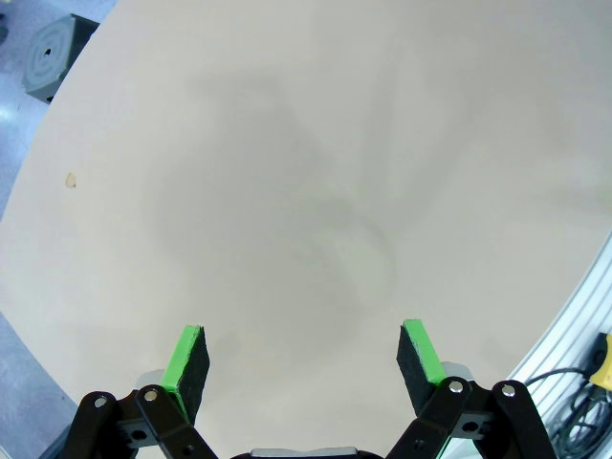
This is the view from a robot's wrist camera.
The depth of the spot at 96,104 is thirty-two centimetres.
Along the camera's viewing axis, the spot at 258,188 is thirty centimetres out.
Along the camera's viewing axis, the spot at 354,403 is thirty-one centimetres out.
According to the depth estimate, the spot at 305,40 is twenty-eight centimetres from the camera.
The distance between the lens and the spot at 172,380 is ten centimetres.
